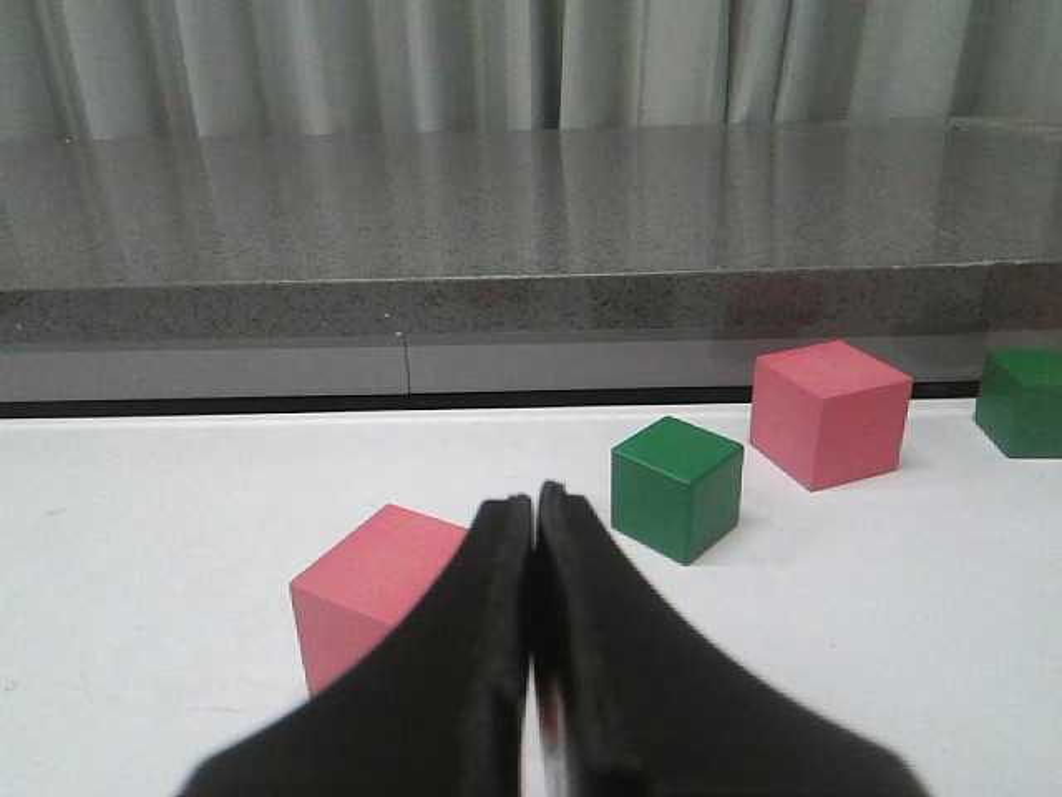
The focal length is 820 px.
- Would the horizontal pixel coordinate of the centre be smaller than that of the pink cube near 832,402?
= yes
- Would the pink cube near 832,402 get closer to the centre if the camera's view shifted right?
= yes
